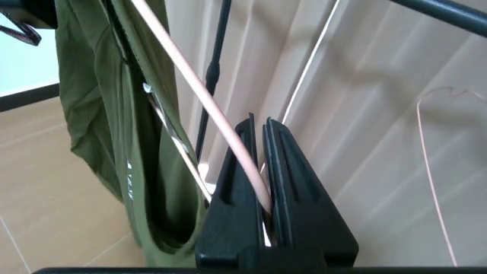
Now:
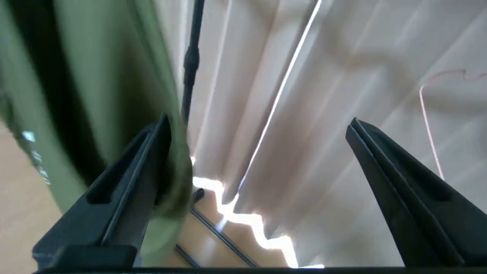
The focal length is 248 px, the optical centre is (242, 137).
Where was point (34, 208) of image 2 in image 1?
[59, 206]
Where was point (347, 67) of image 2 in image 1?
[351, 83]
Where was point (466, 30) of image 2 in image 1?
[452, 54]
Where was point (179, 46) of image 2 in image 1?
[200, 59]
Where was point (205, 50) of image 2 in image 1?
[224, 66]
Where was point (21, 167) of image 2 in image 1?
[50, 167]
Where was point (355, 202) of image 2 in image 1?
[360, 210]
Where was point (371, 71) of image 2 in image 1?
[372, 87]
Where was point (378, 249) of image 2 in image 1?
[382, 257]
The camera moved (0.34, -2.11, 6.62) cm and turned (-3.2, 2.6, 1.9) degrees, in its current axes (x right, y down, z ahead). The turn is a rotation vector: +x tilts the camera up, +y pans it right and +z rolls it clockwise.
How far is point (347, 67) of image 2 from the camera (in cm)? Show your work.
In image 1: (351, 83)
Lens distortion: small
With the camera's turn undone = (351, 83) rotated by (3.2, -2.6, -1.9) degrees = (337, 66)
Disparity in x = 337 - 347 = -10 px
Pixels from centre = 337 - 242 = 95 px
Depth = (focal length * move right - pixels from centre * move ahead) / disparity = (248 * 0.34 - 95 * 6.62) / (-10) = (84.32 - 628.9) / (-10) = -544.58 / (-10) = 54.5 cm
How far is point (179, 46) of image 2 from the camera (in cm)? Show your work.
In image 1: (200, 59)
Lens distortion: small
With the camera's turn undone = (200, 59) rotated by (3.2, -2.6, -1.9) degrees = (185, 44)
Disparity in x = 185 - 179 = 6 px, too small to triangulate
Estimated depth ~ 77.9 cm
